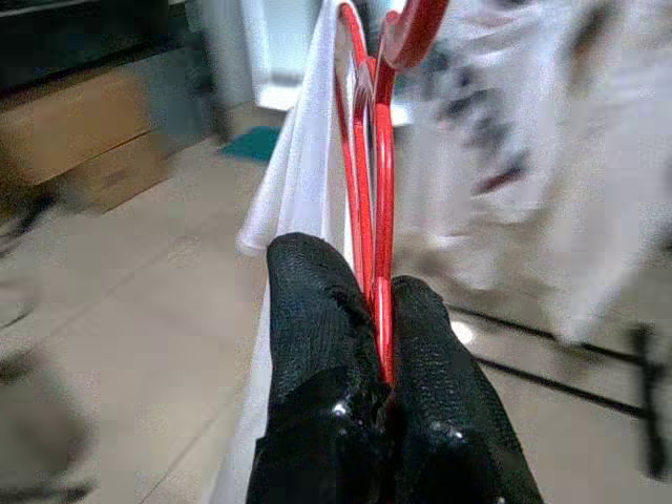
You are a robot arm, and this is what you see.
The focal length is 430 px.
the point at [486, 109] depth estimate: 66.8 centimeters.
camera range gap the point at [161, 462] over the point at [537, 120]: 31.4 centimeters.
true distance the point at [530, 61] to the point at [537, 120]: 7.8 centimeters.
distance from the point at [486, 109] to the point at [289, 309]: 68.6 centimeters.
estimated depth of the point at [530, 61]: 56.6 centimeters.
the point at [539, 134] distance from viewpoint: 58.5 centimeters.
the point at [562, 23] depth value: 54.0 centimeters.
